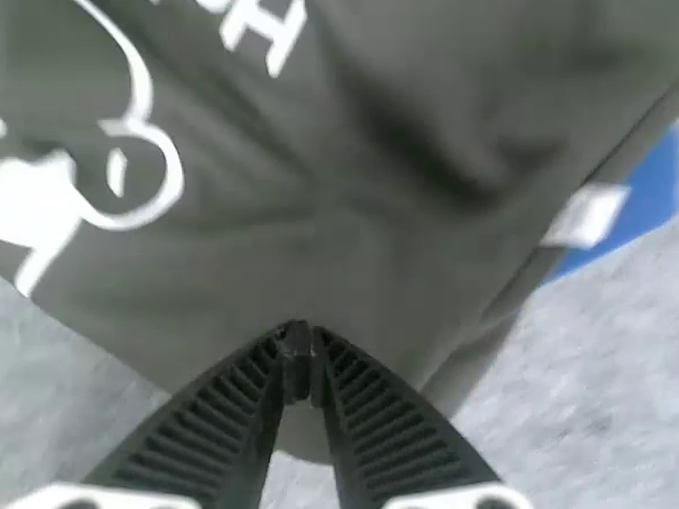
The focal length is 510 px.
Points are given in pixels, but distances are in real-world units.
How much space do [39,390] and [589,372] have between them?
24.9 centimetres

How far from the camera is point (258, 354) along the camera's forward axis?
4.66 inches

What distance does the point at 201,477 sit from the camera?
0.083 m

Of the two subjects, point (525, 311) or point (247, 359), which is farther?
point (525, 311)

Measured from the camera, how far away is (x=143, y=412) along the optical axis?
23.1 centimetres

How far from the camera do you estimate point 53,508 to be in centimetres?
7.0

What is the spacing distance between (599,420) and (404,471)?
0.689 ft

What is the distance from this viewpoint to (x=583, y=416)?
0.826 feet

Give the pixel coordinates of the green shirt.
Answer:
(344, 173)

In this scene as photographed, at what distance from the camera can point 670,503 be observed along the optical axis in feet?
0.891

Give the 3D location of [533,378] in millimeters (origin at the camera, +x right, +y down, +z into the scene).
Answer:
(92, 58, 243)

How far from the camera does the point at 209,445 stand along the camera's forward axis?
89 millimetres

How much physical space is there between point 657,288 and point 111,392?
0.820 ft

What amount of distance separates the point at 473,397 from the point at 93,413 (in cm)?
17.3

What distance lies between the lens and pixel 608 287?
0.233 meters

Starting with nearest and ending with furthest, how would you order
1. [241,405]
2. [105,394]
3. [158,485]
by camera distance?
1. [158,485]
2. [241,405]
3. [105,394]

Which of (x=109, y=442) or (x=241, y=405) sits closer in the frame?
(x=241, y=405)

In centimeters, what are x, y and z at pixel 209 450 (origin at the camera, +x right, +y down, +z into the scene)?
(-2.2, 3.3, 8.8)
